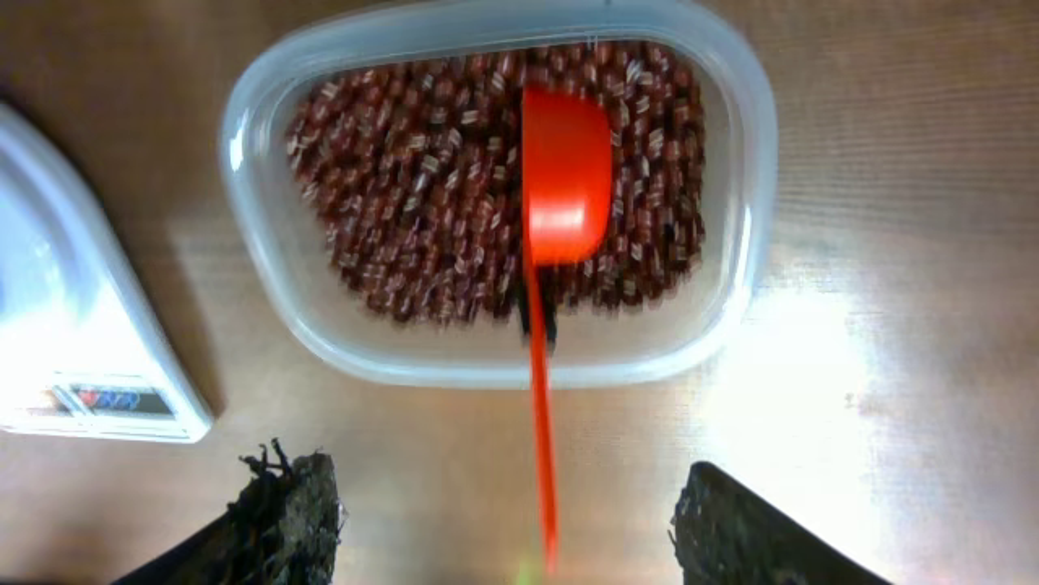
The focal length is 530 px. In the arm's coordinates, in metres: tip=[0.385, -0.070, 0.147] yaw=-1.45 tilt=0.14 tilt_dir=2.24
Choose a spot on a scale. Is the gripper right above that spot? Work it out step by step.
Scale: pixel (94, 382)
Spot straight below the gripper: (550, 264)
Error right in the picture ~ -0.264 m
Error up in the picture ~ -0.118 m
Picture right, in the arm's axes = (cos(yaw), sin(yaw)) = (cos(-1.45), sin(-1.45)) = (0.121, -0.993)
Picture up, in the arm's axes = (-sin(yaw), cos(yaw)) = (0.993, 0.121)
Move = error right * picture right + error up * picture up = -0.264 * (0.121, -0.993) + (-0.118) * (0.993, 0.121) = (-0.149, 0.248) m
New position = tip + move = (0.385, -0.070) + (-0.149, 0.248) = (0.236, 0.178) m
Length of the move = sqrt((-0.149)**2 + 0.248**2) = 0.289 m
Lined up (within 0.02 m)? 0.289 >= 0.02, so no
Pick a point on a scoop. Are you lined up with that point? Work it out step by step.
Scoop: pixel (569, 169)
Spot straight below the gripper: (550, 264)
Error right in the picture ~ 0.005 m
Error up in the picture ~ 0.033 m
Picture right, in the arm's axes = (cos(yaw), sin(yaw)) = (cos(-1.45), sin(-1.45)) = (0.121, -0.993)
Picture up, in the arm's axes = (-sin(yaw), cos(yaw)) = (0.993, 0.121)
Move = error right * picture right + error up * picture up = 0.005 * (0.121, -0.993) + 0.033 * (0.993, 0.121) = (0.033, -0.001) m
New position = tip + move = (0.385, -0.070) + (0.033, -0.001) = (0.418, -0.071) m
Length of the move = sqrt(0.033**2 + (-0.001)**2) = 0.033 m
Lined up (within 0.02 m)? 0.033 >= 0.02, so no
